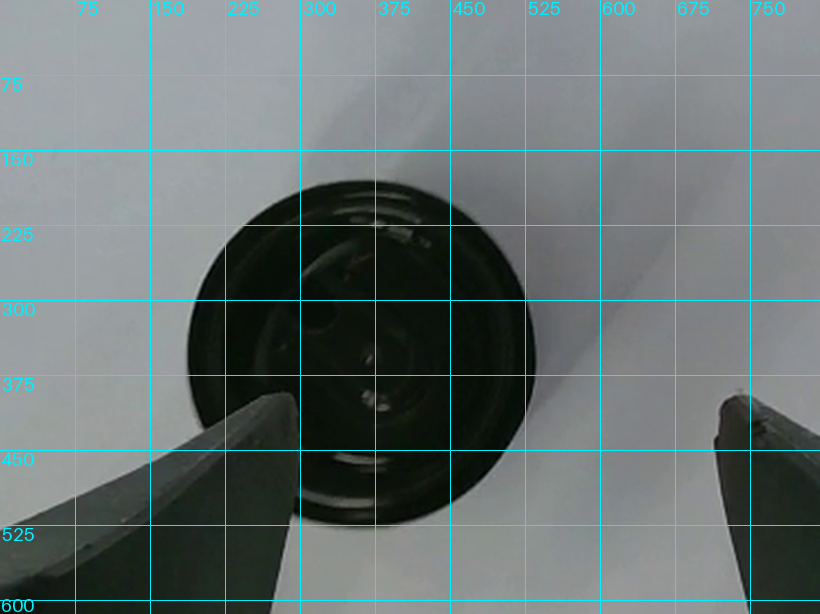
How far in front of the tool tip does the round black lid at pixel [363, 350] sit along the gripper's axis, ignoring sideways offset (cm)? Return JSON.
{"estimate_cm": 6.5}
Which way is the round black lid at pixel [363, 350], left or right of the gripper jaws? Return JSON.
{"estimate": "left"}
